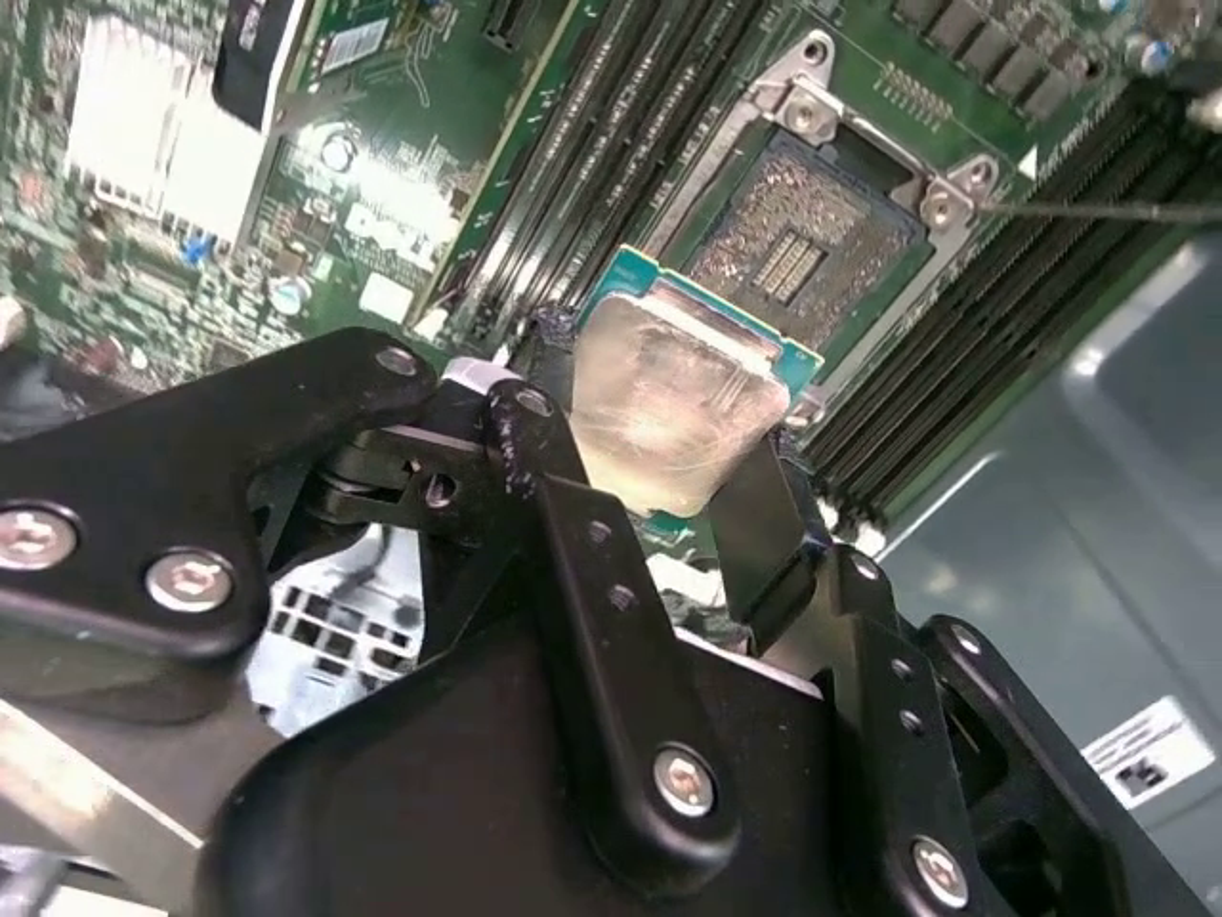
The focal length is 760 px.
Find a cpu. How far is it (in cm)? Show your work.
Location: (678, 405)
Opposite edges: (574, 342), (748, 446)
Apparent size = sqrt((748 - 574)^2 + (446 - 342)^2) = 203 px
Real size: about 4.0 cm
Depth = focal length * real size / apparent size = 760 * 4.0 / 203 = 15.0 cm
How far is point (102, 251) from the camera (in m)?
0.215
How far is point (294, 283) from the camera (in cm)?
22.1
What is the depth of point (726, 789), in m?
0.064
